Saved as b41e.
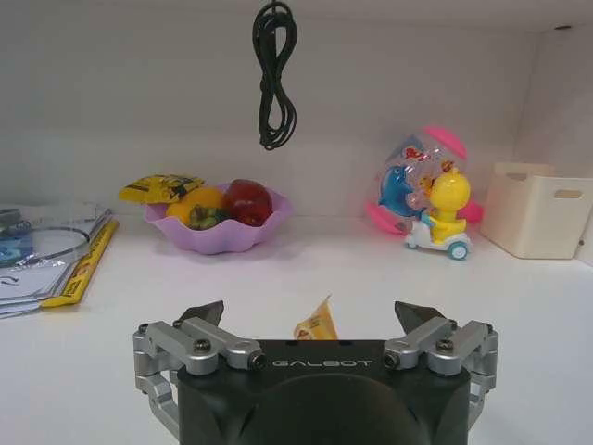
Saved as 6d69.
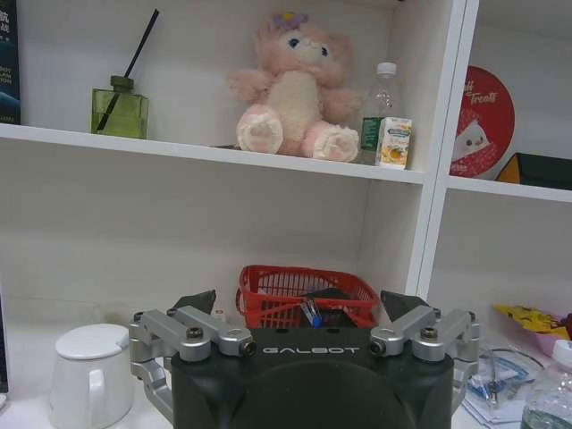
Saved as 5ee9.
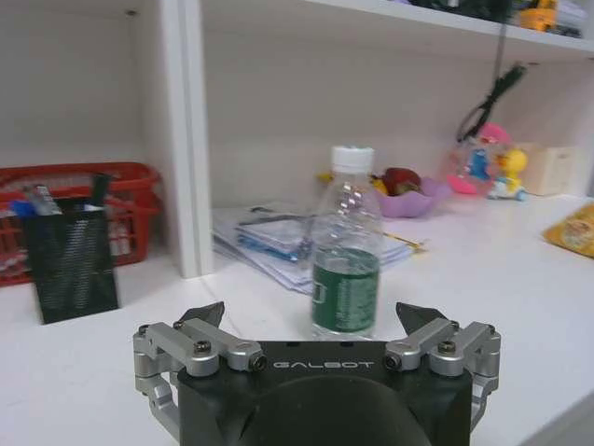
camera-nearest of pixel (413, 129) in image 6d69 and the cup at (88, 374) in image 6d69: the cup at (88, 374) in image 6d69
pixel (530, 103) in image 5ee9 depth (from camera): 100.1 centimetres
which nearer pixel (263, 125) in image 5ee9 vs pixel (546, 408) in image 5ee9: pixel (546, 408) in image 5ee9
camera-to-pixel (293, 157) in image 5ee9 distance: 73.2 centimetres
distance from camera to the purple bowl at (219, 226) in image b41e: 44.1 centimetres
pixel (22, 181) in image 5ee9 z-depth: 51.2 centimetres
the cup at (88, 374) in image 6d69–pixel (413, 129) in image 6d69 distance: 56.6 centimetres
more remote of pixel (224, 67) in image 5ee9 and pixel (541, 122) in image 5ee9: pixel (541, 122) in image 5ee9
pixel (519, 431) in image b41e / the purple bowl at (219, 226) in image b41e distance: 34.2 centimetres
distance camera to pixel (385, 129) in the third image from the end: 62.7 centimetres
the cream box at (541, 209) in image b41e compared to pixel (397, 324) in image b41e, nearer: pixel (397, 324) in image b41e
